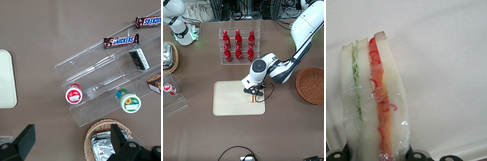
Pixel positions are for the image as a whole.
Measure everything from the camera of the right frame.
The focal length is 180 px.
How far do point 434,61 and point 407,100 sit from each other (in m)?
0.06

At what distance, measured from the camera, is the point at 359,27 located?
204 millimetres

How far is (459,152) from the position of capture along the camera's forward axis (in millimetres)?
243

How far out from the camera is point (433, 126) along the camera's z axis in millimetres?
234

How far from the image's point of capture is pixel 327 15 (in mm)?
198

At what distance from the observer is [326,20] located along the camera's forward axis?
0.20 meters

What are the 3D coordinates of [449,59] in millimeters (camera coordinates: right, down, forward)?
(51, -25, 221)

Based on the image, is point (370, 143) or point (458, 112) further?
point (458, 112)

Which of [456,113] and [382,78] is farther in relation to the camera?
[456,113]

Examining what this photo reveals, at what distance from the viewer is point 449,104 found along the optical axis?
9.08 inches

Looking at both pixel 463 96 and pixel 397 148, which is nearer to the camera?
pixel 397 148

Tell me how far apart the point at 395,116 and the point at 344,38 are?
11.8 cm

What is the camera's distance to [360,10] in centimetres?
20.1

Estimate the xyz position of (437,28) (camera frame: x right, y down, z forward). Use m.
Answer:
(0.035, -0.060, 0.214)

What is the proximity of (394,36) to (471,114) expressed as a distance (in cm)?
13.6

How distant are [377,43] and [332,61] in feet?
0.21

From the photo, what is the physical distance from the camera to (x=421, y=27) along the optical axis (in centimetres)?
21.2
